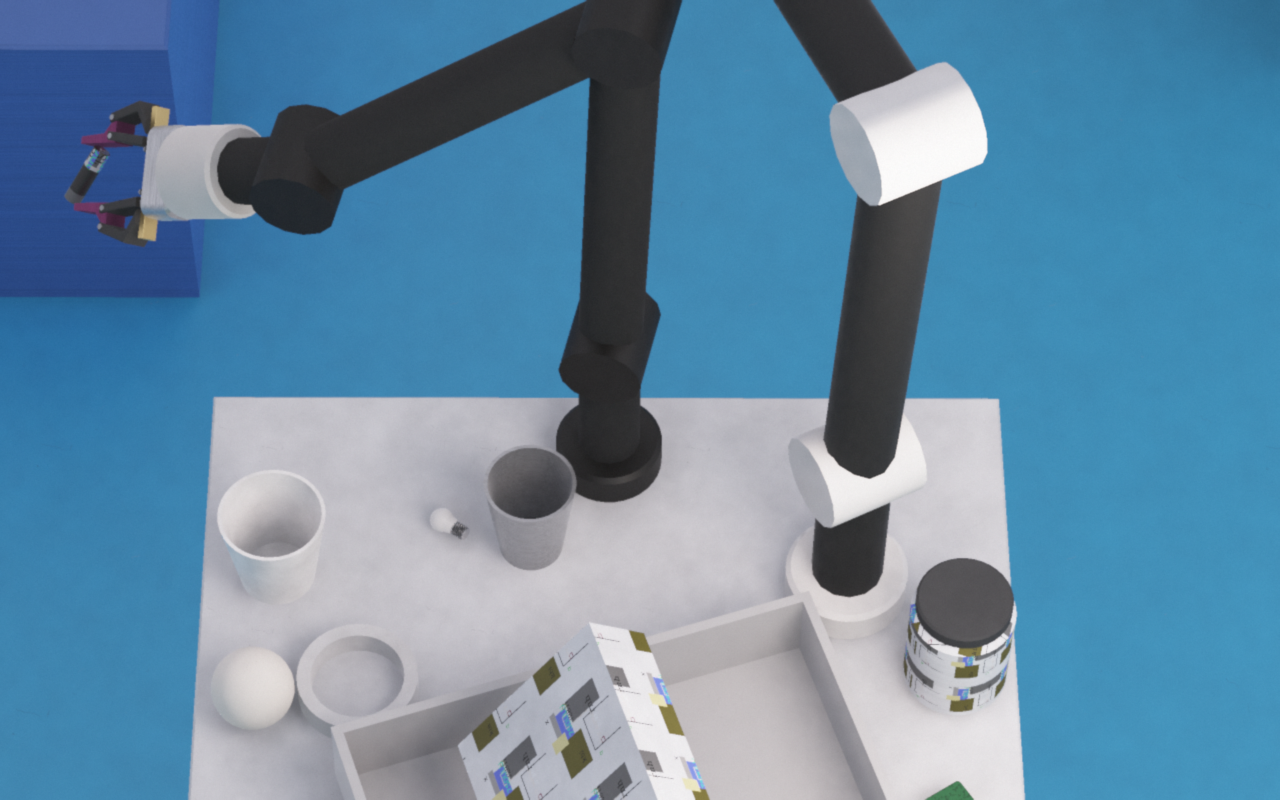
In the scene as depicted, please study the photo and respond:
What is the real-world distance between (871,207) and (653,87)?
217mm

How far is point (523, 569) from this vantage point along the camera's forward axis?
3.462 meters

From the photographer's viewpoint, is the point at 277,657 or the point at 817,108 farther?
the point at 817,108

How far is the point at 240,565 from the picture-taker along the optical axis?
339.2cm

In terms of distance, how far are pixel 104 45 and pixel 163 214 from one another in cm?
103.0

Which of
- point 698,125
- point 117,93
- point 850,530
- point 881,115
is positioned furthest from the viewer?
point 698,125

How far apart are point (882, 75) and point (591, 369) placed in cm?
52.4

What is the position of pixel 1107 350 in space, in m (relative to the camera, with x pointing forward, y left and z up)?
(4.603, -0.514, 0.054)

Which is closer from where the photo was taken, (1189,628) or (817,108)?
(1189,628)

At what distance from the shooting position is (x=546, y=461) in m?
3.430

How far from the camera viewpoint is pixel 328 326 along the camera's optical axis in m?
4.609

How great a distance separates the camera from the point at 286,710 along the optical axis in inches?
131.91

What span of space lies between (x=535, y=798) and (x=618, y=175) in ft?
1.571

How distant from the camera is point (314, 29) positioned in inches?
190.84

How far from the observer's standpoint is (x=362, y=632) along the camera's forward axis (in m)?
3.399

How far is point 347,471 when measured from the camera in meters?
3.516

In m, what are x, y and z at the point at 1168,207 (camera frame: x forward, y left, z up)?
(4.715, -0.595, 0.217)
